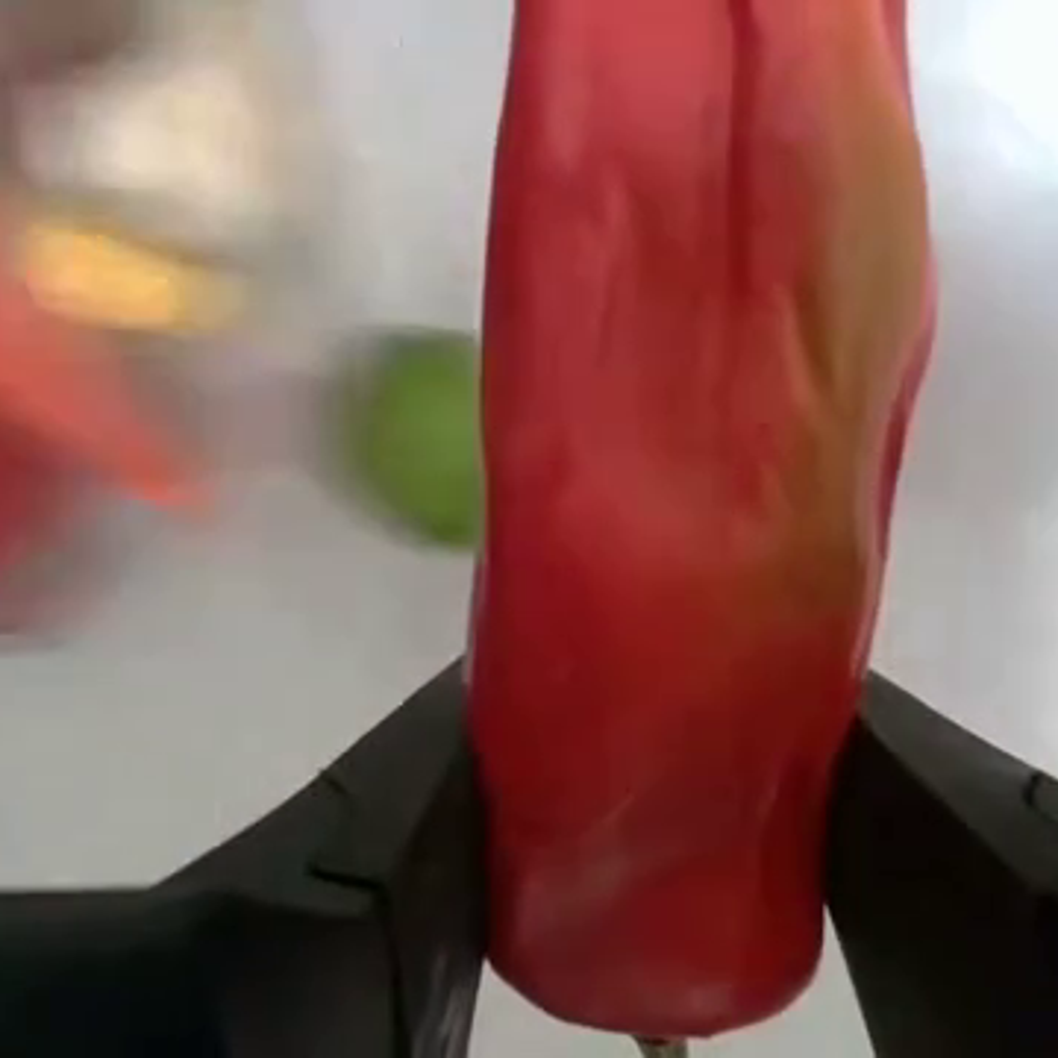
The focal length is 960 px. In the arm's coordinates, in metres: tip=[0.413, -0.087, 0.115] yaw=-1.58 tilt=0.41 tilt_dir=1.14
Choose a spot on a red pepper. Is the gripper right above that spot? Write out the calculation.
Red pepper: at (677, 853)
Where the gripper would land: (644, 697)
Offset right in the picture ≈ 0.011 m
Offset up in the picture ≈ -0.003 m
Picture right, in the arm's axes = (cos(yaw), sin(yaw)) = (cos(-1.58), sin(-1.58)) = (-0.009, -1.000)
Picture up, in the arm's axes = (-sin(yaw), cos(yaw)) = (1.000, -0.009)
Move = offset right × picture right + offset up × picture up = 0.011 × (-0.009, -1.000) + (-0.003) × (1.000, -0.009) = (-0.003, -0.011) m
Goal = tip + move = (0.413, -0.087) + (-0.003, -0.011) = (0.410, -0.098) m
Length of the move = √((-0.003)² + (-0.011)²) = 0.011 m
Lined up (within 0.02 m)? 0.011 < 0.02, so yes
